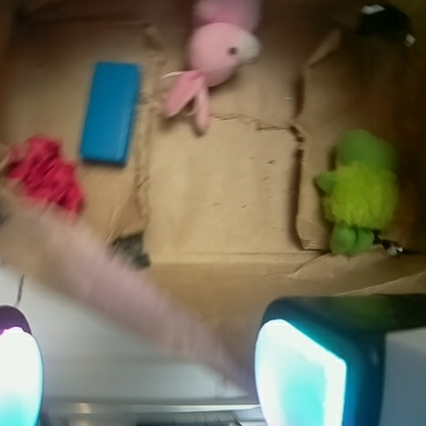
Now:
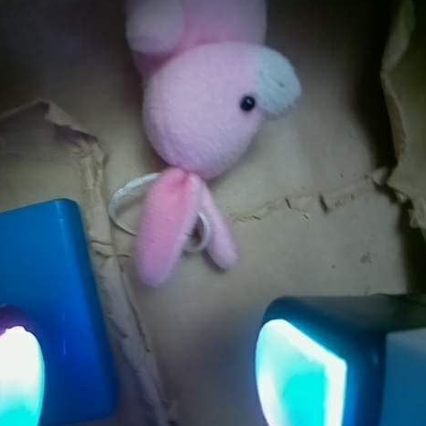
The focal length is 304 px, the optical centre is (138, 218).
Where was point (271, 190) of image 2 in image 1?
[236, 109]
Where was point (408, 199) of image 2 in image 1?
[303, 136]
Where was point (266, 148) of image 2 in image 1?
[241, 89]
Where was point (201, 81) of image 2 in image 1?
[217, 35]
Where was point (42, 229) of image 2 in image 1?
[125, 74]
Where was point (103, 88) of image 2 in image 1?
[174, 29]
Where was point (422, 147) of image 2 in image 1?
[320, 115]
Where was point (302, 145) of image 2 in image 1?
[260, 94]
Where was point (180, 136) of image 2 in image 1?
[201, 55]
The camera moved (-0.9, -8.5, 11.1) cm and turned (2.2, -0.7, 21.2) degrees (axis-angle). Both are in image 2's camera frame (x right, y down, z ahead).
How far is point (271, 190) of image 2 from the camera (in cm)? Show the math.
Match in image 1: (236, 109)
Lens distortion: small
Without the rotation = (236, 109) rotated by (-2.2, 0.7, -21.2) degrees = (195, 93)
Parallax in y = 93 − 190 = -97 px
Pixels from centre = 93 − 218 = -125 px
Depth = (focal length × move down − pixels from centre × move ahead) ÷ parallax = (304 × (-8.5) − (-125) × 11.1) ÷ (-97) = (-2584 − (-1387.5)) ÷ (-97) = -1196.5 ÷ (-97) = 12.3 cm
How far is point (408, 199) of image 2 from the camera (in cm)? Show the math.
Match in image 1: (303, 136)
Lens distortion: too large to triangulate
Depth ≈ 11.0 cm
